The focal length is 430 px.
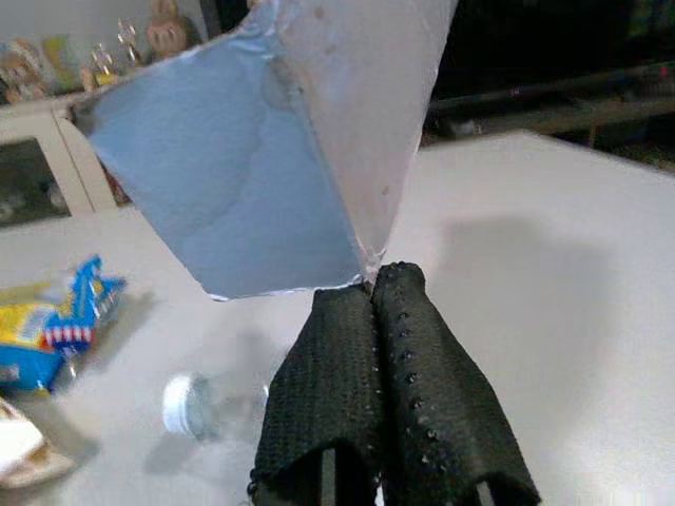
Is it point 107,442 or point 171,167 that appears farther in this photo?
point 107,442

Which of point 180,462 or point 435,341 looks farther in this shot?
point 180,462

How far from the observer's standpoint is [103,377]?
283 millimetres

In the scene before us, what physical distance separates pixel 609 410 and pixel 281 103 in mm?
227

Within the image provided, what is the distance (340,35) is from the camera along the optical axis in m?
0.065

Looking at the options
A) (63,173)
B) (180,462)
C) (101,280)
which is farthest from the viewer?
(63,173)

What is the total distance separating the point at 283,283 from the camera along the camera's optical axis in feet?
0.261

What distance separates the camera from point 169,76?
55 mm

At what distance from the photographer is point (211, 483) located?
202 mm

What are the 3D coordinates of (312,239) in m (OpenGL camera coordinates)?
(-0.004, 0.001, -0.075)

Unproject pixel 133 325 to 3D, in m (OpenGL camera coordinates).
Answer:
(-0.162, -0.062, -0.336)

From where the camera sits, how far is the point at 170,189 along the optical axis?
0.067m

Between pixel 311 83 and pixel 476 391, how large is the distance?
0.050 m

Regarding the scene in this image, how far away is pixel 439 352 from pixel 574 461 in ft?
0.553

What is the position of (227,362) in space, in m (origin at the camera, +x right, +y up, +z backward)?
(-0.072, -0.074, -0.276)

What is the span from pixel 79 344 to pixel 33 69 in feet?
3.912

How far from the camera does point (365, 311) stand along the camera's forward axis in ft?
0.263

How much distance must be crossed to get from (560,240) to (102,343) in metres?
0.376

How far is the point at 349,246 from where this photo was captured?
7.5cm

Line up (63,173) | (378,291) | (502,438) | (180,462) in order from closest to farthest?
(502,438)
(378,291)
(180,462)
(63,173)

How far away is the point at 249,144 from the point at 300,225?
17 millimetres

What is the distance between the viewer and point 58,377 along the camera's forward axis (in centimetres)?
28.6

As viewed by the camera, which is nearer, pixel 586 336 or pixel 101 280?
pixel 586 336
